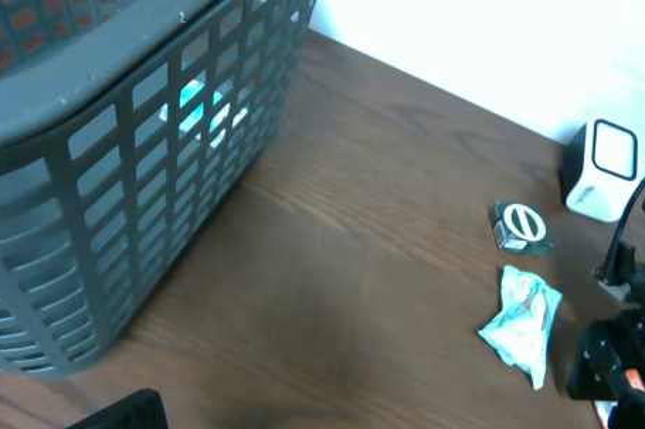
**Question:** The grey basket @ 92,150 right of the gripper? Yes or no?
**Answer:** No.

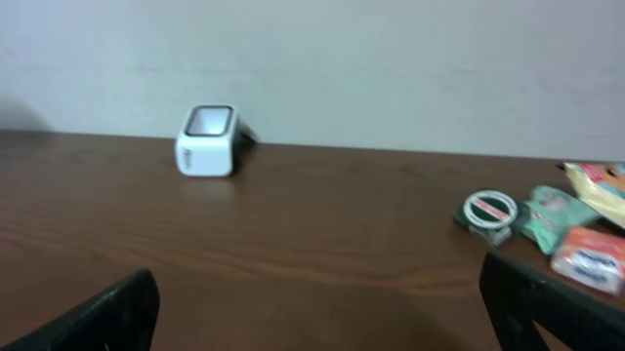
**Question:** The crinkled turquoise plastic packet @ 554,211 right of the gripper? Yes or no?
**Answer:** Yes.

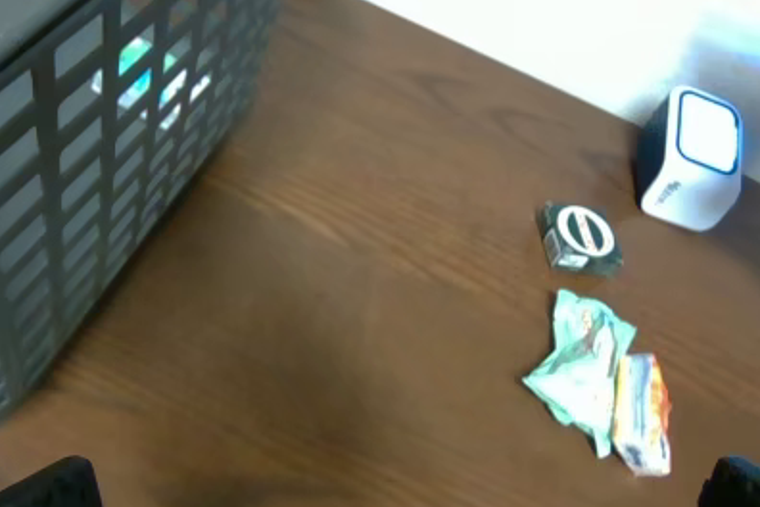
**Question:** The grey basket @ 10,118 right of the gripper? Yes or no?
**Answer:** No.

